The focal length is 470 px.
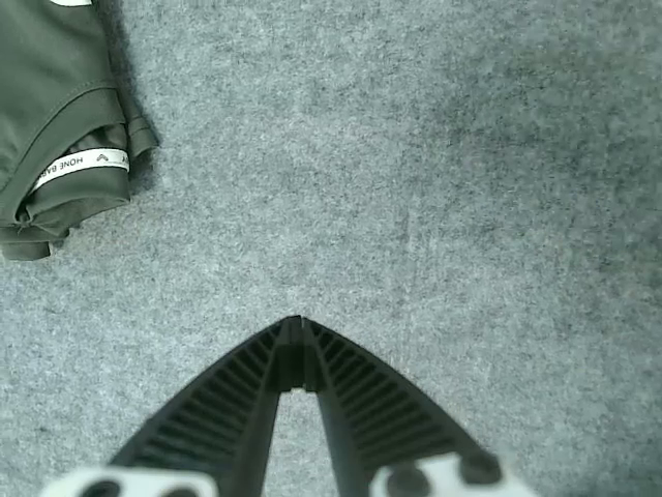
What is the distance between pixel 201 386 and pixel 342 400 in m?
0.03

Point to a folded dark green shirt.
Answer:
[52,115]

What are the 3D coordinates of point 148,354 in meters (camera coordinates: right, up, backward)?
(-0.110, -0.064, -0.286)

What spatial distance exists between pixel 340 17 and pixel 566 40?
112 millimetres

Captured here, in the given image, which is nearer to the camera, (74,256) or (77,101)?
(77,101)

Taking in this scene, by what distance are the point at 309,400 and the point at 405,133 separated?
0.16 meters

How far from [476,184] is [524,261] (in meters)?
0.05

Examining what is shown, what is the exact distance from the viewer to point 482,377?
25.1 cm

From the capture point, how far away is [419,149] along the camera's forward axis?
244 mm

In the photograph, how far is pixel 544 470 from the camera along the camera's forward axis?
24.7 cm

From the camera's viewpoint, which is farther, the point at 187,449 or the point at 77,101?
the point at 77,101

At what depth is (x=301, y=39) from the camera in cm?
24.9

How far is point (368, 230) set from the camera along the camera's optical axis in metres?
0.25

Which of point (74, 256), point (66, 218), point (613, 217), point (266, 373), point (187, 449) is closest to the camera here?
point (187, 449)

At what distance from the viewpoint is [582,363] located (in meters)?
0.24

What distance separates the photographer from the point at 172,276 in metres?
0.28

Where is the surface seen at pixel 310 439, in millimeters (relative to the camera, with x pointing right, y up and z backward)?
(-11, -111, -275)

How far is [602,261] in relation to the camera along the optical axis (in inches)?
9.33
